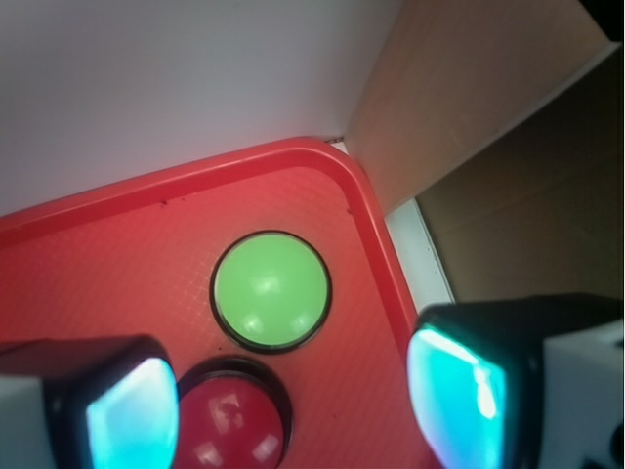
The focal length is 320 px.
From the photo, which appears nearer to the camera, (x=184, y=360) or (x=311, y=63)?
(x=311, y=63)

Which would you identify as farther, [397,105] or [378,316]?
[378,316]

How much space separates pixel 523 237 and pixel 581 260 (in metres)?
0.034

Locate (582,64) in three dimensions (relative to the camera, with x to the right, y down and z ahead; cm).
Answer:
(8.7, -5.3, 8.6)

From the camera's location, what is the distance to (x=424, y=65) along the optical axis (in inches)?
6.09

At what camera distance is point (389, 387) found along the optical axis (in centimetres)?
23.5

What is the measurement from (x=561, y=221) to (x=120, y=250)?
0.283 m

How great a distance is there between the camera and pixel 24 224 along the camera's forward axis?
0.228 meters

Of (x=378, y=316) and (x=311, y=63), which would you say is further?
(x=378, y=316)

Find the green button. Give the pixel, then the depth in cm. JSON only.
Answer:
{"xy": [270, 288], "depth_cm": 20.7}

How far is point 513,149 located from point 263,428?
21.4 centimetres

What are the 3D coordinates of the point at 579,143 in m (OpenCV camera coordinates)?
(0.129, -0.044, 0.135)

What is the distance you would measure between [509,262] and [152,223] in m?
0.252

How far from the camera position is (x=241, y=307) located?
204 millimetres

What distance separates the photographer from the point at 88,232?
9.53 inches

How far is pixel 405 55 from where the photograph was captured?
0.166 meters

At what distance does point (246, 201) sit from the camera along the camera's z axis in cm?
25.8

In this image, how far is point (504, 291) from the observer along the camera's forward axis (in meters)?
0.208
